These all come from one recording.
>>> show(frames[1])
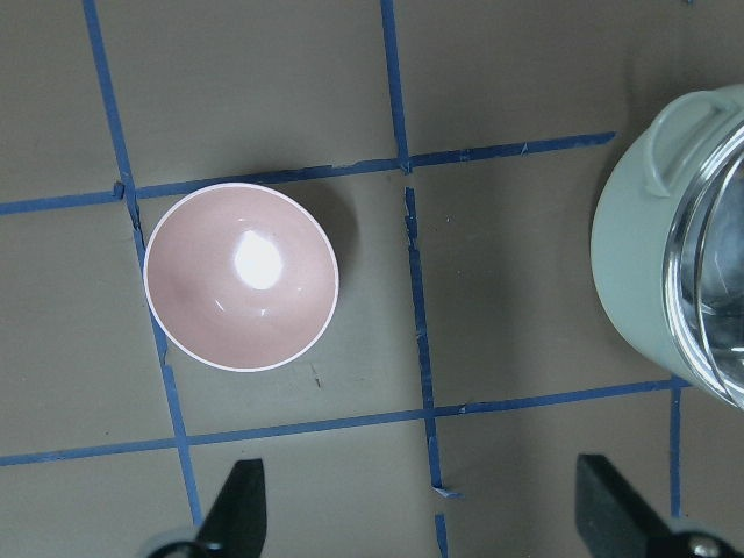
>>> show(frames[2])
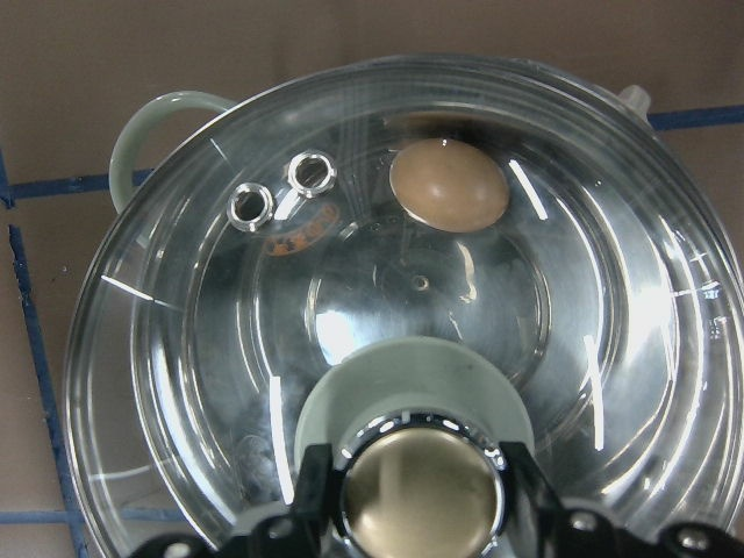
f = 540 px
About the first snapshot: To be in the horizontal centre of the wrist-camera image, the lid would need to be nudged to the left.
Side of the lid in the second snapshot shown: left.
